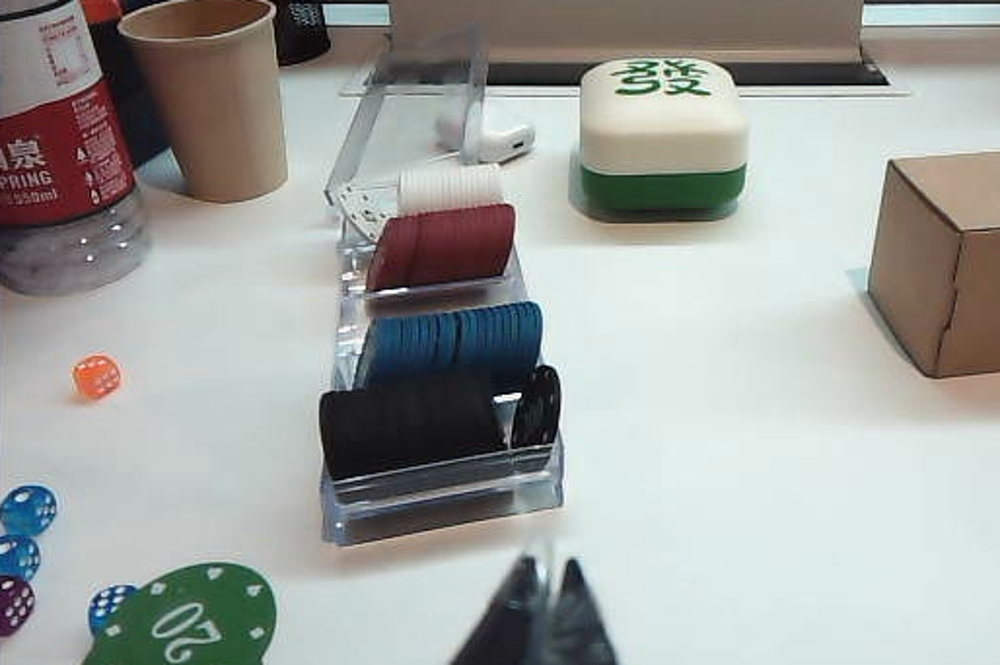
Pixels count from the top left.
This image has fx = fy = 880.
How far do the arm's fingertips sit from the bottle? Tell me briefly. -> Around 37.7 centimetres, I'd say.
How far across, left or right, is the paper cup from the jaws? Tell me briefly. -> Should be 20.0 centimetres to the left.
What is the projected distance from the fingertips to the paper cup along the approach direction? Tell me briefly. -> Around 35.4 centimetres forward.
